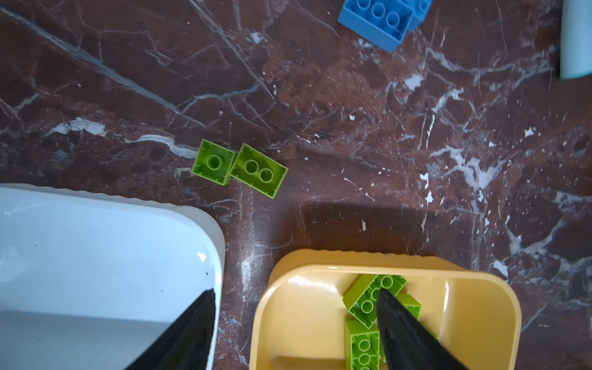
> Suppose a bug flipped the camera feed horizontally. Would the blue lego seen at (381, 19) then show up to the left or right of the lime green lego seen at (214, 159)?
Left
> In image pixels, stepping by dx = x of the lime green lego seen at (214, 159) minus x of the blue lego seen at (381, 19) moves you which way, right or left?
Left
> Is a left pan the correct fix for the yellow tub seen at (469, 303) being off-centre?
No
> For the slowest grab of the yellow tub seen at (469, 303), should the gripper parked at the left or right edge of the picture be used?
Left
